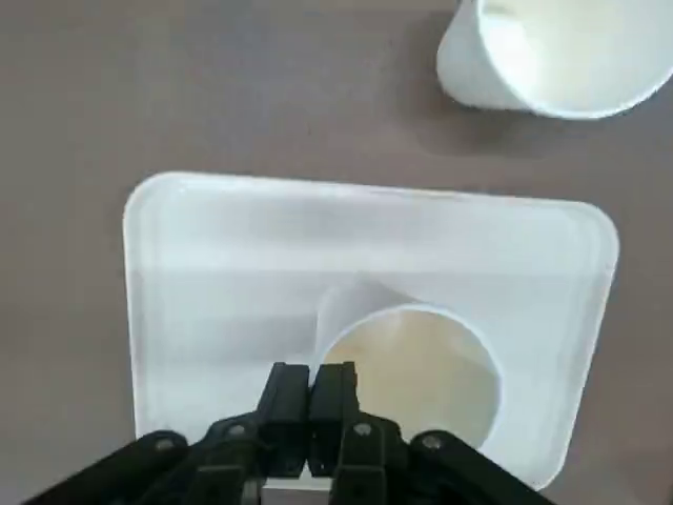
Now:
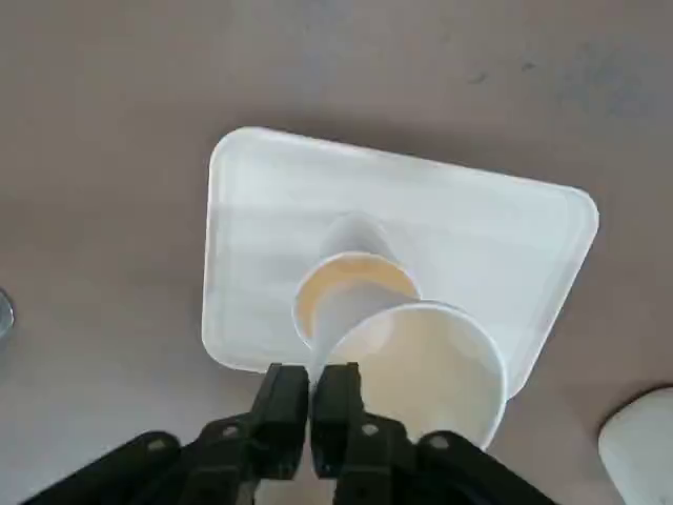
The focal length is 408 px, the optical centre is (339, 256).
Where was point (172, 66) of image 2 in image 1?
[70, 113]
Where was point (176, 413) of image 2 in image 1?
out of view
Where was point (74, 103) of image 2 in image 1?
out of view
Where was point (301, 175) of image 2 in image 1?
[239, 225]
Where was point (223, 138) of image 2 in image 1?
[137, 187]
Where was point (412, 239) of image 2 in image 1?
[388, 289]
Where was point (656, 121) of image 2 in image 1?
[659, 113]
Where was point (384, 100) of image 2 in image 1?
[328, 124]
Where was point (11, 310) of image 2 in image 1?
out of view
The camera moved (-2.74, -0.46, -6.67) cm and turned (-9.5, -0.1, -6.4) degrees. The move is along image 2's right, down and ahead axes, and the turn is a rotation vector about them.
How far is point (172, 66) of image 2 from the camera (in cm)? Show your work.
Match in image 1: (70, 113)
Lens distortion: small
Without the rotation = (70, 113) rotated by (9.5, 0.1, 6.4) degrees = (72, -1)
Disparity in x = 72 − 172 = -100 px
Pixels from centre = 72 − 339 = -267 px
Depth = (focal length × move right − pixels from centre × move ahead) / disparity = (408 × (-2.74) − (-267) × (-6.67)) / (-100) = (-1117.92 − 1780.89) / (-100) = -2898.81 / (-100) = 29.0 cm
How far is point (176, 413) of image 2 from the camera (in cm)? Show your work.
Match in image 1: out of view, so can't triangulate
Depth by eye ≈ 41.5 cm
